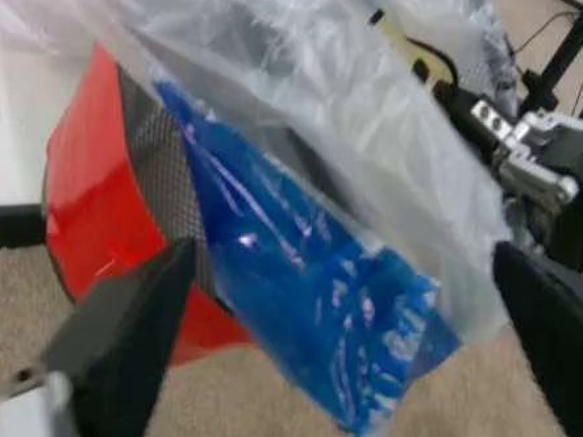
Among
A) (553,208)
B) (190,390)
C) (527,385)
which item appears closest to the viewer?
(553,208)

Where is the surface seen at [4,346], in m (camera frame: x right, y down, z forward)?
(-0.317, 0.107, 0.478)

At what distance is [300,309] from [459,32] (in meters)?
0.21

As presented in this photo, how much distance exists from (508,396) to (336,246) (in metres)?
0.80

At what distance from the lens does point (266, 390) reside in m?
0.58

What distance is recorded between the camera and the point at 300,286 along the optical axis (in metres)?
0.13

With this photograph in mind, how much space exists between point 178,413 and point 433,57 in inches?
16.43

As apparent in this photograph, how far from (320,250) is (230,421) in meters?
0.46

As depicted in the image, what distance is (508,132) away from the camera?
0.26 meters

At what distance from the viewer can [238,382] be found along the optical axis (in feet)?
1.88

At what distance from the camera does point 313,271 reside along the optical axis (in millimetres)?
128

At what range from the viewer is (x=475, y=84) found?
0.941ft

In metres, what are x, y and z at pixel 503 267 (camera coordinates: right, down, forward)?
(0.058, 0.010, 0.115)

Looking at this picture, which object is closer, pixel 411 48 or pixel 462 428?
pixel 411 48

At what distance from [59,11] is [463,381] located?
73.0 centimetres

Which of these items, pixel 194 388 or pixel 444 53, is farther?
pixel 194 388

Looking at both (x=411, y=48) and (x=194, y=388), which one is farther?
(x=194, y=388)

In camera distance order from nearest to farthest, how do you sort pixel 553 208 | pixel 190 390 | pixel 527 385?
pixel 553 208 < pixel 190 390 < pixel 527 385

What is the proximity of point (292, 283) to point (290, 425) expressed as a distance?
1.581 ft

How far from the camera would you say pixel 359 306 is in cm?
13.0

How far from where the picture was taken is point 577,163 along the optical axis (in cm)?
21.8

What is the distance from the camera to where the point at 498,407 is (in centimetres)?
75.2

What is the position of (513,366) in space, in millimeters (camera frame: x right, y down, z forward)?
(456, 227, 839)
